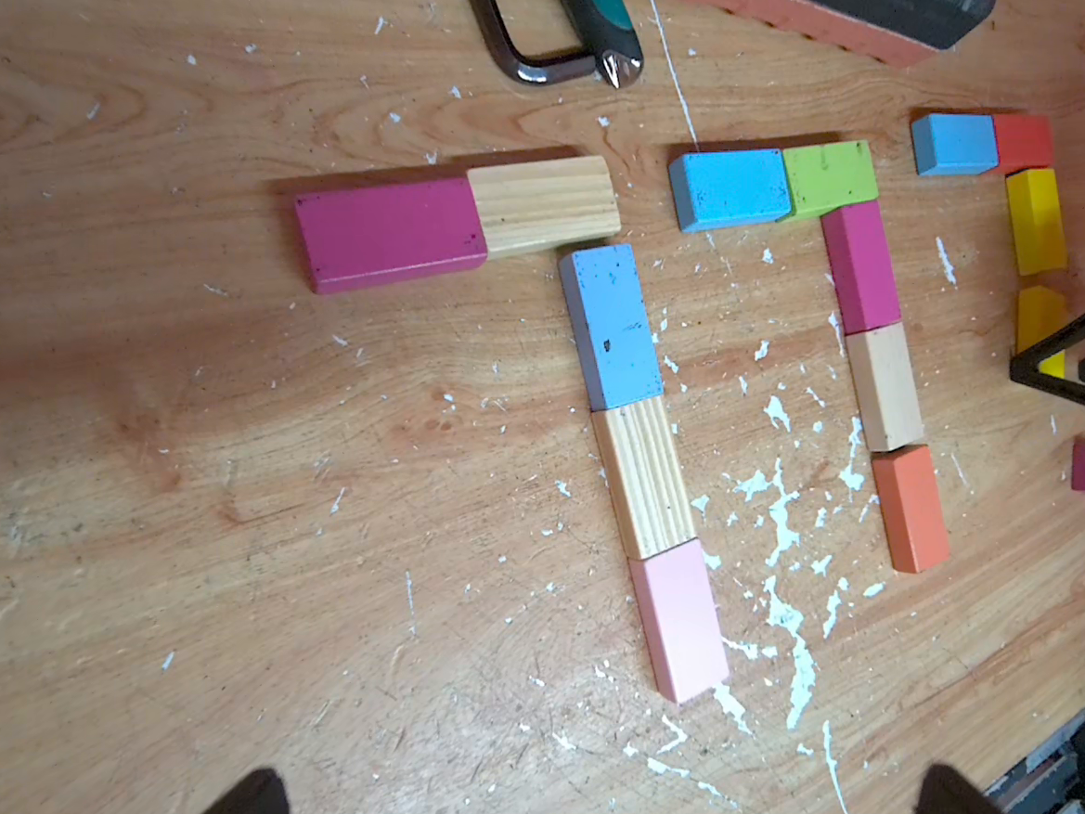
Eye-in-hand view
the blue block at (619, 361) broader than 0.02 metres
Yes.
Can u tell how long the magenta block at (383, 234) is
0.059 metres.
What's the camera depth reading for the yellow block at (1033, 199)?
0.394 metres.
